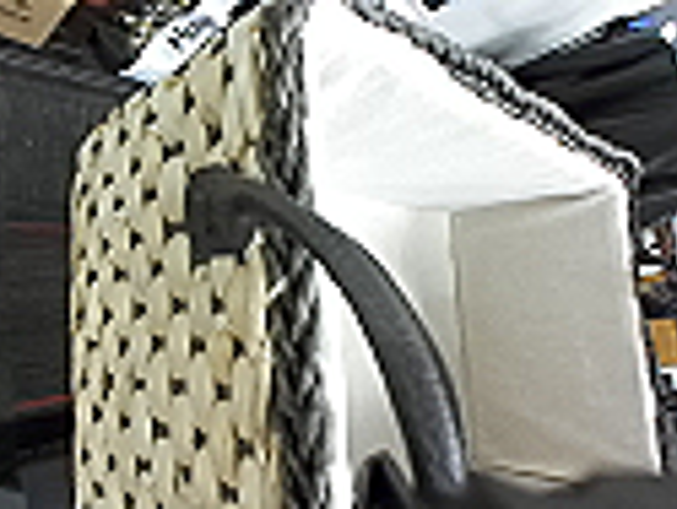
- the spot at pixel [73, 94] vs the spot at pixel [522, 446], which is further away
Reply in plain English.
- Looking at the spot at pixel [73, 94] and the spot at pixel [522, 446], the one further back is the spot at pixel [73, 94].
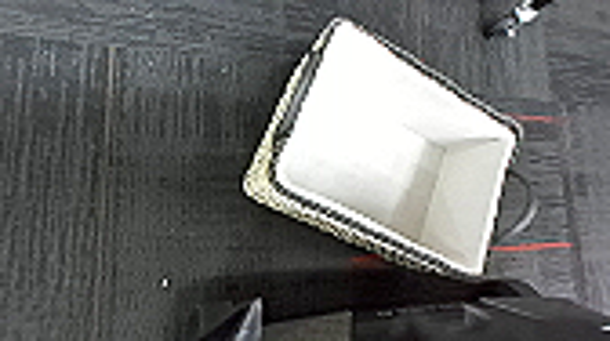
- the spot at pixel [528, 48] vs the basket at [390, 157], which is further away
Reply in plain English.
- Looking at the spot at pixel [528, 48] and the basket at [390, 157], the one further back is the spot at pixel [528, 48].
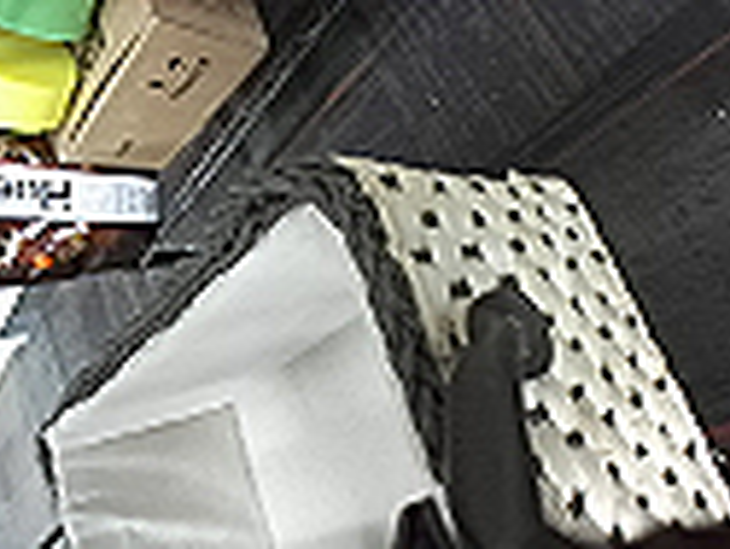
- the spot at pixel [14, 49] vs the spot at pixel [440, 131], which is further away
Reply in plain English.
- Looking at the spot at pixel [14, 49] and the spot at pixel [440, 131], the one further back is the spot at pixel [440, 131].
